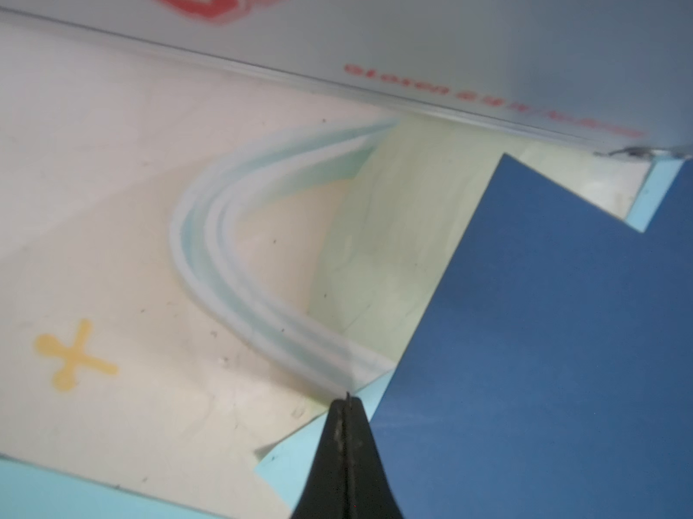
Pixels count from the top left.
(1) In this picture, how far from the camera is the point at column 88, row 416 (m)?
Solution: 0.095 m
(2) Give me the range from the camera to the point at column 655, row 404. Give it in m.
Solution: 0.110 m
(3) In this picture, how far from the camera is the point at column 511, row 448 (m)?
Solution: 0.109 m
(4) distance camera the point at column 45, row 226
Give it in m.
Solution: 0.083 m
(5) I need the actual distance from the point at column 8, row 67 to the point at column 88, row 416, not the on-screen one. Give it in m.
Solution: 0.095 m
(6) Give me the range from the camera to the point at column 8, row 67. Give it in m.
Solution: 0.074 m
